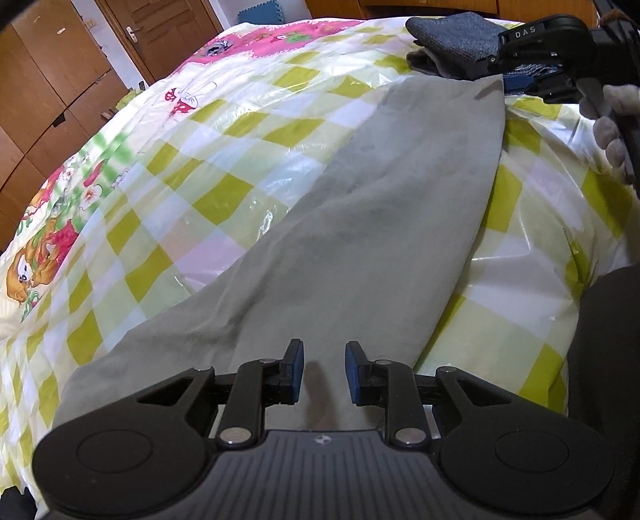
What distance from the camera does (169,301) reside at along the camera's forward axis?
0.775ft

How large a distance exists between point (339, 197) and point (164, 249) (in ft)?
0.63

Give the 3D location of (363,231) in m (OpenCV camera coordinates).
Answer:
(0.026, -0.032, 0.194)

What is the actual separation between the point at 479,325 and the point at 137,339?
231 mm

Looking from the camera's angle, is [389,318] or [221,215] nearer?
[389,318]

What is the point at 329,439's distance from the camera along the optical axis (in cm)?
6.0

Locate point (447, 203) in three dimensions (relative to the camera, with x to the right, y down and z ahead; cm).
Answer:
(8.3, -5.2, 18.6)

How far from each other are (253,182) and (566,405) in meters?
0.32

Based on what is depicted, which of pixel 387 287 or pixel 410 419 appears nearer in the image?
pixel 410 419

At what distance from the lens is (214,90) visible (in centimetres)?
48.6

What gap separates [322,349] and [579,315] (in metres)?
0.17

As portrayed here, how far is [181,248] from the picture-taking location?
0.889ft

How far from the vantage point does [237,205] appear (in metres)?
0.28

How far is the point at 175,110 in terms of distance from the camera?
49.0 cm

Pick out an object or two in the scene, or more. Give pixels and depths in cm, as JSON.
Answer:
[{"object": "grey-green fabric pants", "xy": [360, 223], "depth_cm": 19.6}, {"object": "checked plastic-covered bedspread", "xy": [159, 192], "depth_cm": 33.8}]

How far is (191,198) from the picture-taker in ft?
1.01

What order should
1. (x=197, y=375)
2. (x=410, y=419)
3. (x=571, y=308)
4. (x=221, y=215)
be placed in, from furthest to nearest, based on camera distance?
1. (x=221, y=215)
2. (x=571, y=308)
3. (x=197, y=375)
4. (x=410, y=419)

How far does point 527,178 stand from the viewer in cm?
17.6
